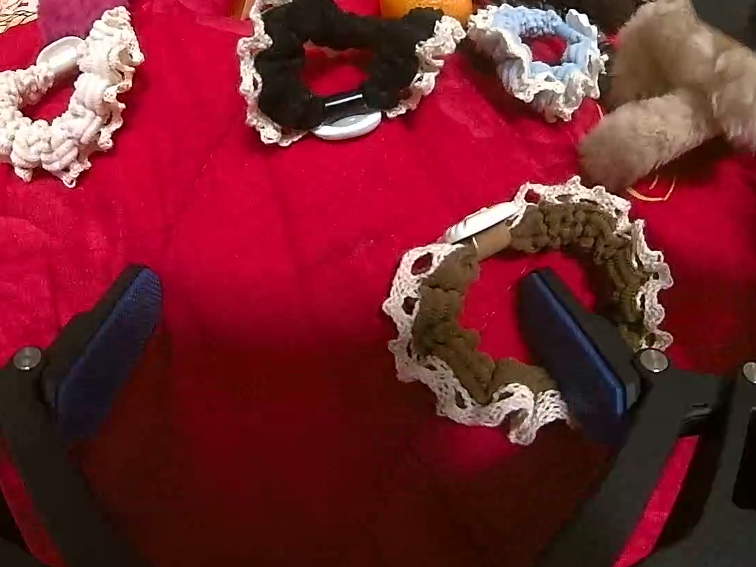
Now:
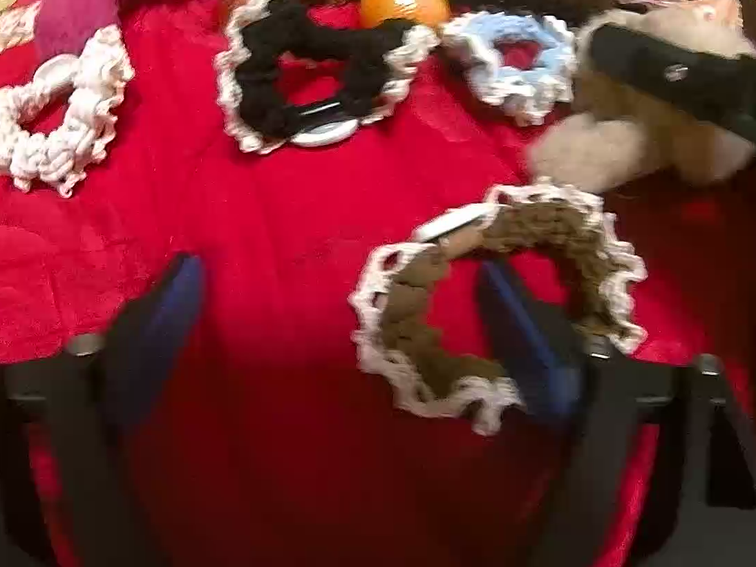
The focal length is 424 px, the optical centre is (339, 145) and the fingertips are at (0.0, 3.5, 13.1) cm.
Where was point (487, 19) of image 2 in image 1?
[511, 12]
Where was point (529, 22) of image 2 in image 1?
[552, 16]
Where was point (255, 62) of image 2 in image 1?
[277, 49]
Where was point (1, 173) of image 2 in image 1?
[1, 161]
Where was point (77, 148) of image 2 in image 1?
[82, 136]
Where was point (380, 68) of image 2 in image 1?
[408, 59]
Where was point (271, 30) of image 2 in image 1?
[295, 15]
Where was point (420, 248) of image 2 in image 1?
[451, 250]
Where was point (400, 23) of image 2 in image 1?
[428, 12]
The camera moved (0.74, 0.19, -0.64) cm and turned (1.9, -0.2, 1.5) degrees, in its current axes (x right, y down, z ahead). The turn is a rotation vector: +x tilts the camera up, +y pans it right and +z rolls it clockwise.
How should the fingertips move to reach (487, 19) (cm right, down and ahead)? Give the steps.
In image 1: (511, 12)
Lens distortion: too large to triangulate
Depth by eye ≈ 16.7 cm
Right of the camera ≈ 6.3 cm
Down from the camera ≈ -5.3 cm
Offset = (right, down, depth) − fingertips = (6.3, -5.3, 16.7) − (0.0, 3.5, 13.1) = (6.3, -8.8, 3.6) cm
Between the fingers? no
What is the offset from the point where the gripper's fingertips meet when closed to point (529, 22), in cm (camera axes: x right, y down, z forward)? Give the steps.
In image 1: (552, 16)
Lens distortion: too large to triangulate
Depth by eye ≈ 16.5 cm
Right of the camera ≈ 8.2 cm
Down from the camera ≈ -5.3 cm
Offset = (right, down, depth) − fingertips = (8.2, -5.3, 16.5) − (0.0, 3.5, 13.1) = (8.2, -8.8, 3.4) cm
Between the fingers? no
